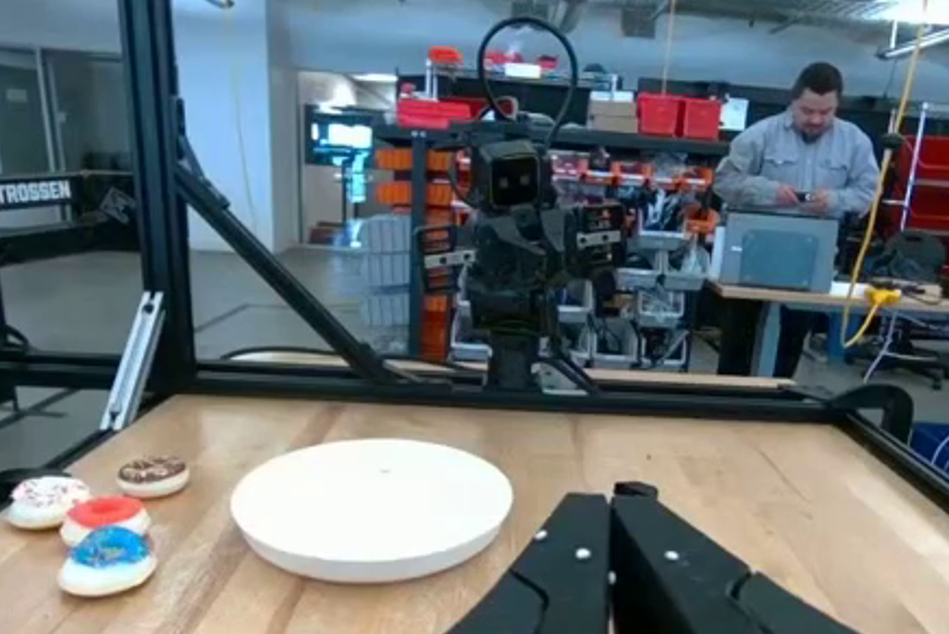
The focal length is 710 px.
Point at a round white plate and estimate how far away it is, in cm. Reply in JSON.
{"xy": [362, 508], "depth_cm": 49.6}
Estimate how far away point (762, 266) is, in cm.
217.1
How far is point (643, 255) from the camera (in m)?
2.25
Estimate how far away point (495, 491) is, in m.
0.51
